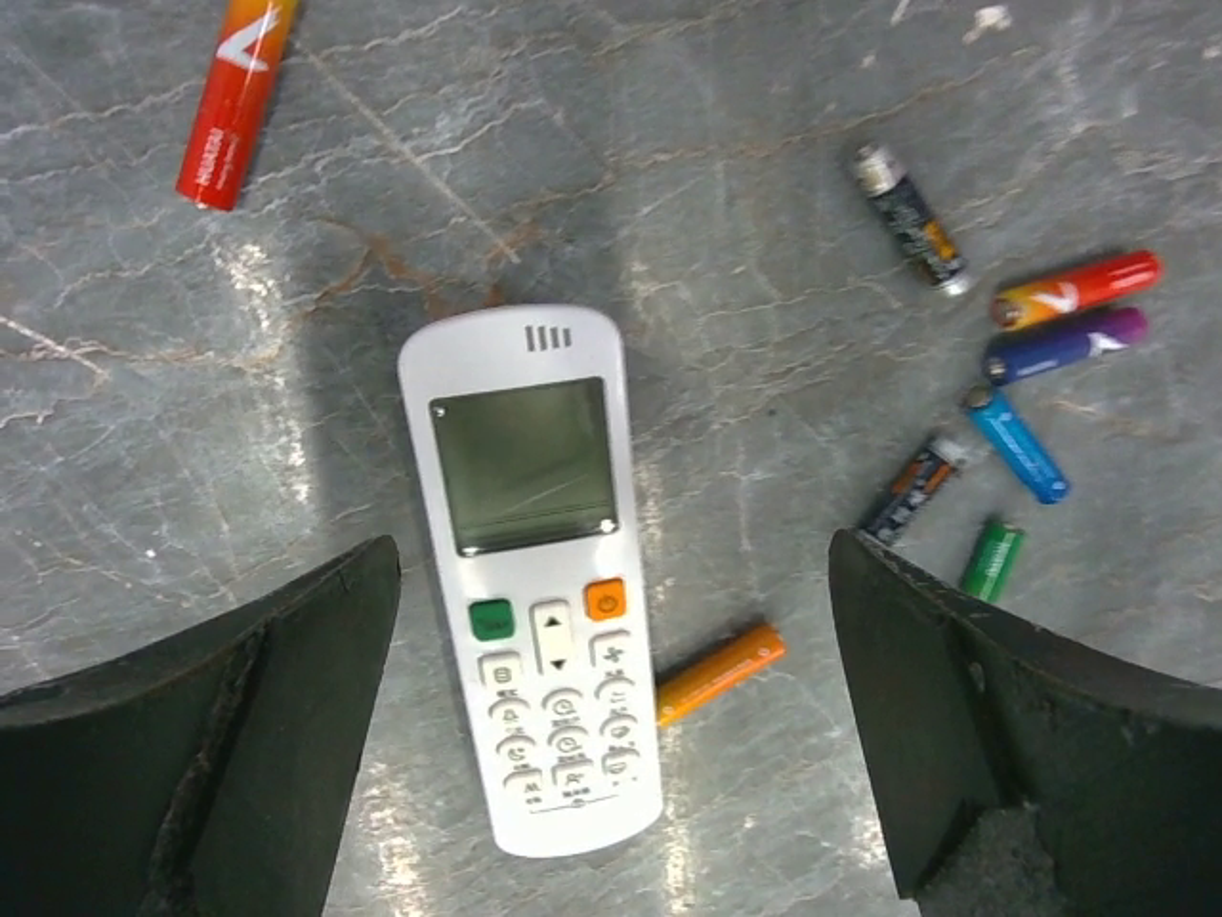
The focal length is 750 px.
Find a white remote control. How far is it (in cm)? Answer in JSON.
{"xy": [516, 400], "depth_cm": 15.5}
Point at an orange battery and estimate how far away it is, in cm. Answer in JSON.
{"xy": [252, 39], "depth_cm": 13.3}
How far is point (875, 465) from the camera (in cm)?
20.5
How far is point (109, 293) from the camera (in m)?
0.150
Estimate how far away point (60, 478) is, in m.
0.160
